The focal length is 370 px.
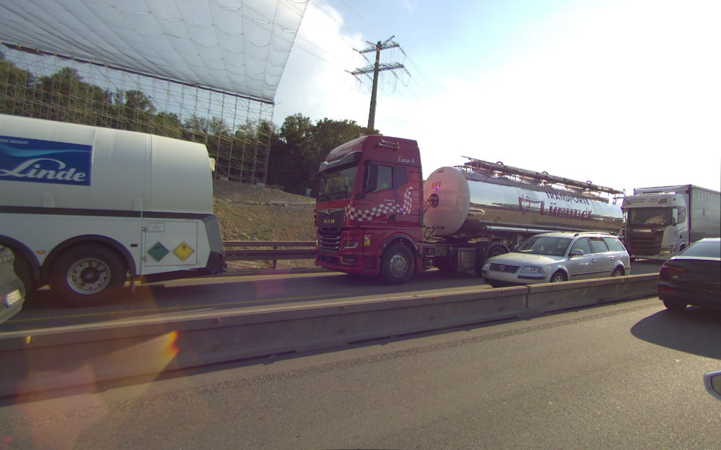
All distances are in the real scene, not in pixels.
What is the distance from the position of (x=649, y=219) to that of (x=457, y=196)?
549 inches

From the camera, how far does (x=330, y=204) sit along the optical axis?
31.8 feet

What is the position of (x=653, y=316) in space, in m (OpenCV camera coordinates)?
(5.07, 1.49, 6.47)

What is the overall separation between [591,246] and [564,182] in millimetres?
6695

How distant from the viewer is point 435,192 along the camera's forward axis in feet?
38.4

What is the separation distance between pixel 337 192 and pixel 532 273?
4.88m

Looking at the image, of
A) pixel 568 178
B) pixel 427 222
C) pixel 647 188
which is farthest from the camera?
pixel 647 188

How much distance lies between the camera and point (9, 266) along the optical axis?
149 inches

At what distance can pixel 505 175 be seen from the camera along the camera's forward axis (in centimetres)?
1313

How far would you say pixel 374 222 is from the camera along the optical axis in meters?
9.35

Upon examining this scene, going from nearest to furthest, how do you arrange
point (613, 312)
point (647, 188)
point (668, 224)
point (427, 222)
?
point (613, 312) → point (427, 222) → point (668, 224) → point (647, 188)

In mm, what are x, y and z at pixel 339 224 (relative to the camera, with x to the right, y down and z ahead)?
(-602, -87, 9250)

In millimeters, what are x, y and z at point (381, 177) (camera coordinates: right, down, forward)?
(498, -1287, 9886)

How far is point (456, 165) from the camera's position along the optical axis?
464 inches

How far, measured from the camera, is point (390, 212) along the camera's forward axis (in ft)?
31.3

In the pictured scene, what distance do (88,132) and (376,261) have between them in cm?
641

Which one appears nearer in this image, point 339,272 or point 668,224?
point 339,272

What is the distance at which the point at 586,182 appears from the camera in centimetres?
1514

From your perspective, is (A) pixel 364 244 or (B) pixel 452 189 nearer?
(A) pixel 364 244

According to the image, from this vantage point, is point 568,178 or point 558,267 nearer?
point 558,267

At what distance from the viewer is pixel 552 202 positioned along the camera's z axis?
13618 millimetres

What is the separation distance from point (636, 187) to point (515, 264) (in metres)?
17.1

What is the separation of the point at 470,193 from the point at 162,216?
8.37 metres
